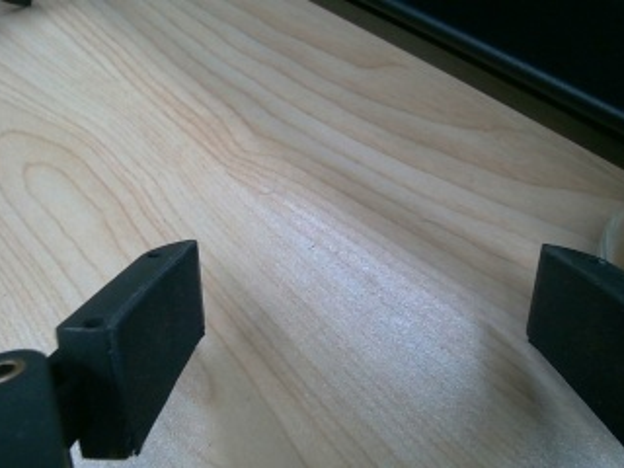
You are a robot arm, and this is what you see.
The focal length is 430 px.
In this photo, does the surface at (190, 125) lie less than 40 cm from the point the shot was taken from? yes
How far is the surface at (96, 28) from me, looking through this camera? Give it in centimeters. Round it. roughly 21 cm
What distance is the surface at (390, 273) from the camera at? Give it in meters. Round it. roughly 0.14 m
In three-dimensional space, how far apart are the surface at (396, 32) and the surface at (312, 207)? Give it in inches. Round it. roughly 4 in
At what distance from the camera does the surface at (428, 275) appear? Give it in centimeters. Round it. roughly 13 cm
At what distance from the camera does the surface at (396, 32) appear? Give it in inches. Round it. roughly 8 in
